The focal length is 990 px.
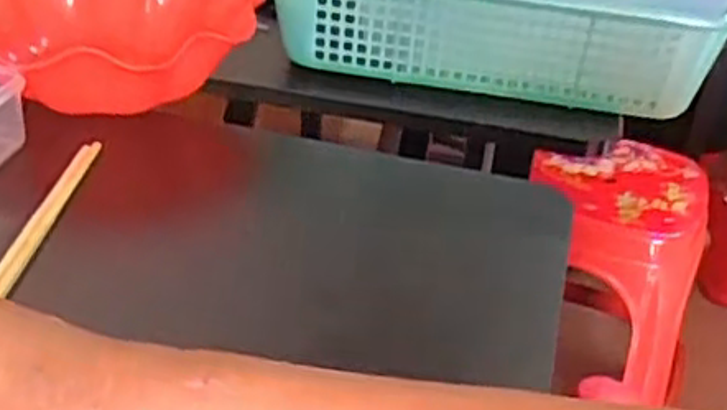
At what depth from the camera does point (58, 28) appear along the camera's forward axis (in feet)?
2.622

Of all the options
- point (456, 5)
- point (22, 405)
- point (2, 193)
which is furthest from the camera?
point (456, 5)

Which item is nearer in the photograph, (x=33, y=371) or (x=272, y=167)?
(x=33, y=371)

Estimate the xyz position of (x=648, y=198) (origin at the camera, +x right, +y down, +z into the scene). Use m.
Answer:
(0.377, -0.008, 1.301)

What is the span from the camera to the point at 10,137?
2.195 ft

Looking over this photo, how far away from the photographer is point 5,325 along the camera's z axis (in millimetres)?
338

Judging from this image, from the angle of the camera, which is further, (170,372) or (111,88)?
(111,88)

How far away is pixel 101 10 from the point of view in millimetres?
827

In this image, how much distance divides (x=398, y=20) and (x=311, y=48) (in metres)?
0.082

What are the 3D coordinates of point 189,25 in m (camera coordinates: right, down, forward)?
(-0.141, -0.145, 0.814)

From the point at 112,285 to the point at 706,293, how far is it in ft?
4.651

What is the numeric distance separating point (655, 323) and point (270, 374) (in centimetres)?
107.1

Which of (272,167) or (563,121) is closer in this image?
(272,167)

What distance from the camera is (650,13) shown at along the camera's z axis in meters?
0.699

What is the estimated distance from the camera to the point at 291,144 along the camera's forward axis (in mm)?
700

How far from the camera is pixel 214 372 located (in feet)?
1.148

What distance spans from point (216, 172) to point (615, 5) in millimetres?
302

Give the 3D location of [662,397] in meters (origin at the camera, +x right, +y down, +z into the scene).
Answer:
(0.427, 0.275, 1.400)

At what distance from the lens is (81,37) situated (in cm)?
82.0

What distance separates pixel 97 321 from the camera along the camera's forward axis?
67.7 centimetres

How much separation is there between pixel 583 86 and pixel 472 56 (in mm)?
89

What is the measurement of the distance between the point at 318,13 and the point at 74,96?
19.1 cm

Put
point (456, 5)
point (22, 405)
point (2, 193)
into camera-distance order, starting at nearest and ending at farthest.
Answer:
point (22, 405), point (2, 193), point (456, 5)
